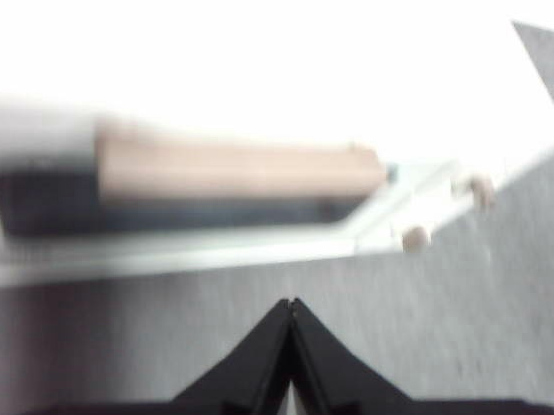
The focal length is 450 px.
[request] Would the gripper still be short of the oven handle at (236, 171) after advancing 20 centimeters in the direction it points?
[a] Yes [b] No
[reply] b
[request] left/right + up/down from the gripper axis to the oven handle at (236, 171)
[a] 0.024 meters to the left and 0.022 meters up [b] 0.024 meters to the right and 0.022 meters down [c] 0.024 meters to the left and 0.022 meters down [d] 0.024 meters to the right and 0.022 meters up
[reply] a
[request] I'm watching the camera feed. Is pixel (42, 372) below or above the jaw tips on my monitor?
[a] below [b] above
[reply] a
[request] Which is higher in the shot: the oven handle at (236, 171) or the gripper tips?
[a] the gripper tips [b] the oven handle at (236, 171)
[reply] b
